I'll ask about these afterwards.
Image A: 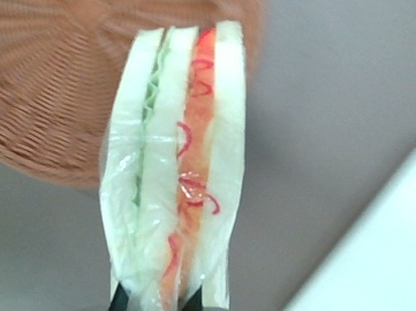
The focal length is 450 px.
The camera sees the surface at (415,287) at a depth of 17.6 inches.
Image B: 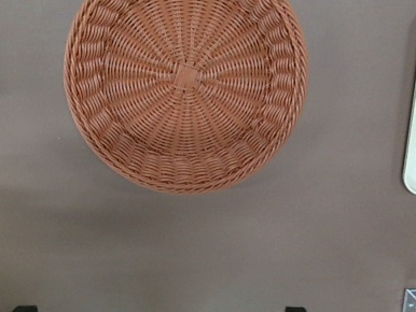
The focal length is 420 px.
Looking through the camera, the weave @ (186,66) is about 21.6 inches away.
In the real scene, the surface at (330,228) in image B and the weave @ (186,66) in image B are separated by 12.9 inches, point to point.
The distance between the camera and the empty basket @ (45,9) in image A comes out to 15.4 inches.
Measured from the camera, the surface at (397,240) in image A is 17.1 inches away.
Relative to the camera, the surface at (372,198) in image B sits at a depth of 24.8 inches.
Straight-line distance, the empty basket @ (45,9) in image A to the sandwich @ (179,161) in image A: 11.9 inches.
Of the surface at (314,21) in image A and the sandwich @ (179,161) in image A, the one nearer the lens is the sandwich @ (179,161) in image A.
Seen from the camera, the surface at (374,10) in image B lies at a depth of 21.9 inches.
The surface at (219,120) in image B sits 22.5 inches from the camera.
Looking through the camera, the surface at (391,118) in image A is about 15.9 inches away.
